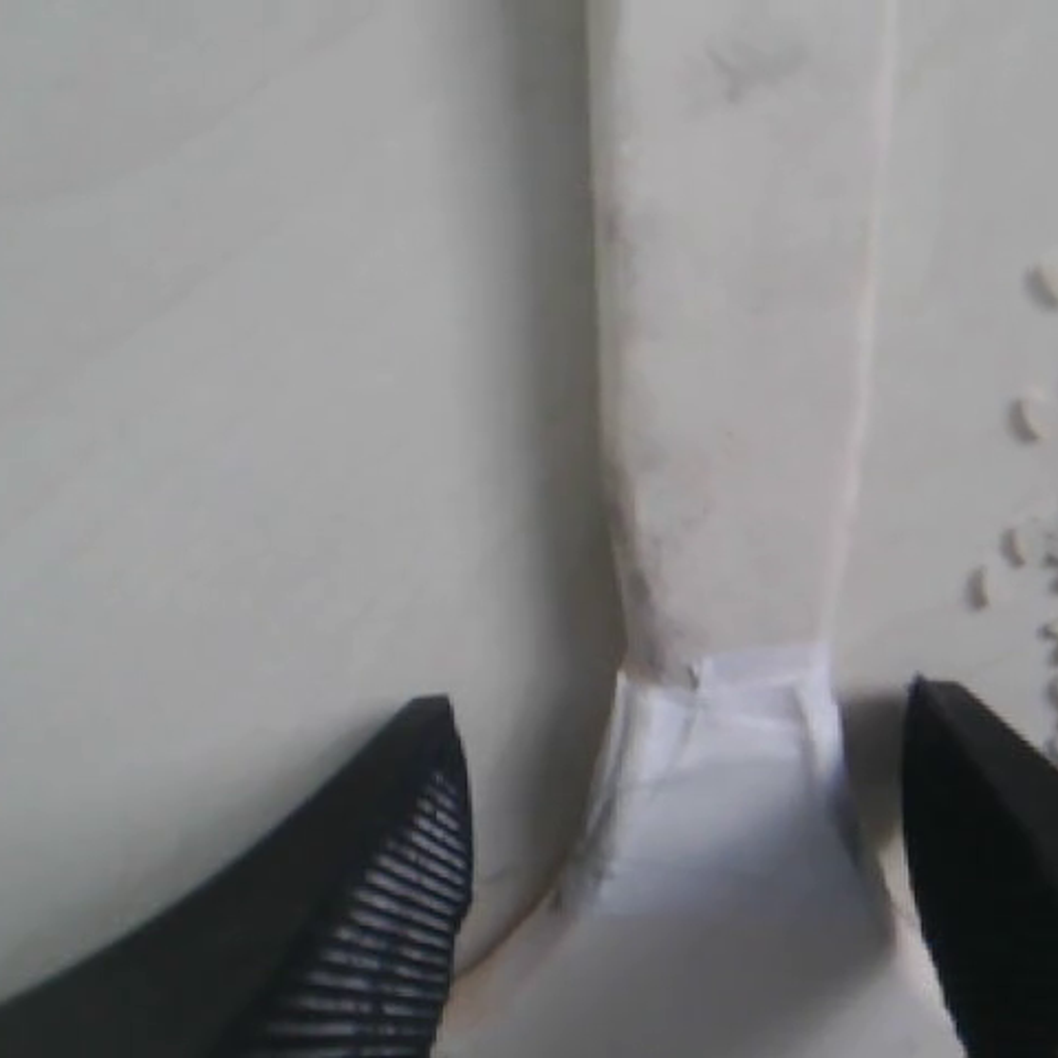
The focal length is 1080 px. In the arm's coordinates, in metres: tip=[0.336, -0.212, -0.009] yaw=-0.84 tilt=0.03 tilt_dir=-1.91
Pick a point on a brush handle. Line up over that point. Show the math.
Brush handle: pixel (737, 109)
Going straight down, the gripper lands at: (687, 769)
Gap right in the picture ~ 0.003 m
Gap up in the picture ~ 0.070 m
Picture right, in the arm's axes = (cos(yaw), sin(yaw)) = (cos(-0.84), sin(-0.84)) = (0.667, -0.745)
Picture up, in the arm's axes = (-sin(yaw), cos(yaw)) = (0.745, 0.667)
Move = gap right * picture right + gap up * picture up = 0.003 * (0.667, -0.745) + 0.070 * (0.745, 0.667) = (0.054, 0.044) m
New position = tip + move = (0.336, -0.212) + (0.054, 0.044) = (0.390, -0.168) m
Distance to move = sqrt(0.054**2 + 0.044**2) = 0.070 m
Lined up before moving (within 0.02 m)? 0.070 >= 0.02, so no
